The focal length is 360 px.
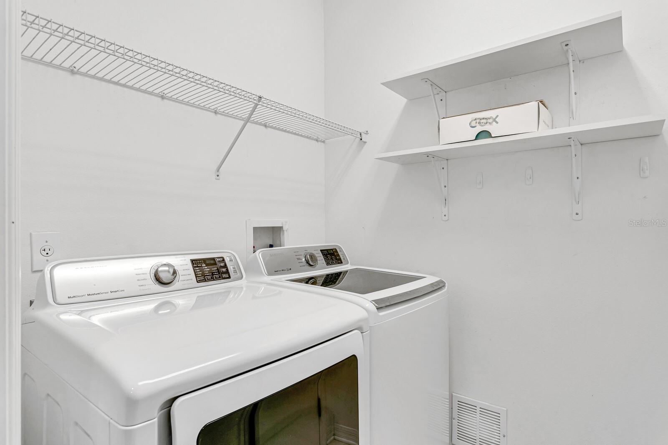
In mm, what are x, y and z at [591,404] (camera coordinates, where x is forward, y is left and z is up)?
(1395, -1005, -711)

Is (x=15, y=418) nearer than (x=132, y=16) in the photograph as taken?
Yes

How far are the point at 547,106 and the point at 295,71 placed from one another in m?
1.31

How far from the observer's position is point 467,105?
169 centimetres

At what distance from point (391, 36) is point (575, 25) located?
978 millimetres

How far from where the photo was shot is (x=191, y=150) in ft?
5.02

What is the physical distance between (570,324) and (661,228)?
0.48m

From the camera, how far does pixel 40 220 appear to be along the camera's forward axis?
1.11m

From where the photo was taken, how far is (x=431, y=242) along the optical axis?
1.81 meters

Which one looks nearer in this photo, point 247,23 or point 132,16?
point 132,16

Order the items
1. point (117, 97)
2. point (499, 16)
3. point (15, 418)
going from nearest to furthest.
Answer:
point (15, 418)
point (117, 97)
point (499, 16)

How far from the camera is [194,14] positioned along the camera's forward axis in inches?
60.7

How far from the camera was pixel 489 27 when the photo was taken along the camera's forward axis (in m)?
1.63

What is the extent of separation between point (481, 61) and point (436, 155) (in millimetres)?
419

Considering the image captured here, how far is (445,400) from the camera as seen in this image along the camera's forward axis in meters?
1.53

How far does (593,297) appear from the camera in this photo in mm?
1395

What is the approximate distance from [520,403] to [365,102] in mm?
1678

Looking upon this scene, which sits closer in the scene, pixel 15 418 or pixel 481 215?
pixel 15 418

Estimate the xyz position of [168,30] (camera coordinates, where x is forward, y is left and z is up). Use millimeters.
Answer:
(1447, 669, 779)

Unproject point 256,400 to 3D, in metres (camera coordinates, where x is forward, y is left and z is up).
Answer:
(0.73, 0.16, -0.36)

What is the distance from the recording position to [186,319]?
0.89 metres

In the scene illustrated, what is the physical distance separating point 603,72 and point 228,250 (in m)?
1.65

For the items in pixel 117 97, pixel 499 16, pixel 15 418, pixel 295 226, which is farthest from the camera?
pixel 295 226
